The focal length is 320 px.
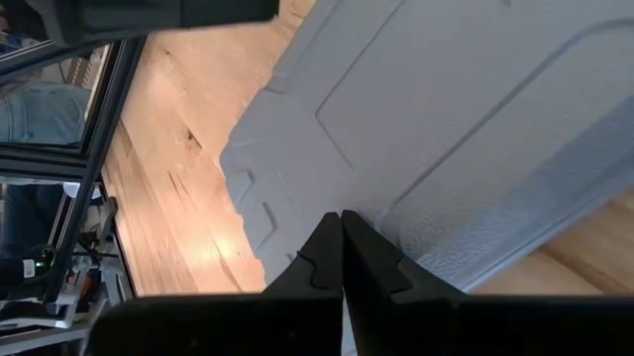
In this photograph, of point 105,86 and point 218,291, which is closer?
point 218,291

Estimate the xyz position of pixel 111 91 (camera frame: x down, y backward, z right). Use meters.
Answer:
(-0.118, -0.431, -0.282)

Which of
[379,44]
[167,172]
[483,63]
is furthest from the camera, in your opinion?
[167,172]

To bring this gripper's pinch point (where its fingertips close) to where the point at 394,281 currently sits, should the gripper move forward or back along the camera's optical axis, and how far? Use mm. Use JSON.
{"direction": "back", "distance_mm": 45}

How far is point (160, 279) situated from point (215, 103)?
0.577ft

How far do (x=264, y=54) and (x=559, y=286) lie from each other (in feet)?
0.71

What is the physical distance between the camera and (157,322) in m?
0.04

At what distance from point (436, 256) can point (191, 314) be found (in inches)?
3.05

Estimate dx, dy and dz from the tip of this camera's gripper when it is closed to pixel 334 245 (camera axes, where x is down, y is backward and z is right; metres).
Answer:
(-0.002, 0.029, -0.007)

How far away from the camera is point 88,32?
122mm

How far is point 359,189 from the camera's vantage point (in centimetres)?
11.5

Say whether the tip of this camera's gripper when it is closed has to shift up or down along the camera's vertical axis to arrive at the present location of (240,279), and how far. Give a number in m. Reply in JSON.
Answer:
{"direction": "down", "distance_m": 0.052}

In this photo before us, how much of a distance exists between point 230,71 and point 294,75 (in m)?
0.14

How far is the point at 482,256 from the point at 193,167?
0.25 meters

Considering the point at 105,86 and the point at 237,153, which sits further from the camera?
the point at 105,86

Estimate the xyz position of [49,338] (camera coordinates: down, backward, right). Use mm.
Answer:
(972, -1941, -1649)

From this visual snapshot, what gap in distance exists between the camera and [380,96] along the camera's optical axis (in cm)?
11.5

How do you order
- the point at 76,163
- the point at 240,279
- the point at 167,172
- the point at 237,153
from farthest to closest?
the point at 76,163, the point at 167,172, the point at 240,279, the point at 237,153

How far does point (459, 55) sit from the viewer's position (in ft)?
0.32

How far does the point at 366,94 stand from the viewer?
12.0cm

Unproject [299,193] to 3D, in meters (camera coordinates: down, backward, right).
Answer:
(0.006, -0.134, -0.009)

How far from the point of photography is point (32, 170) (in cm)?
42.1

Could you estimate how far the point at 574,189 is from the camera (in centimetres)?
8.6

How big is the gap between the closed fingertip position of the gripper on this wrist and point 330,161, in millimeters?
31

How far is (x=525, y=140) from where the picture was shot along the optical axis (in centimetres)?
8.4

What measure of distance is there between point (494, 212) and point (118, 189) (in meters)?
0.45
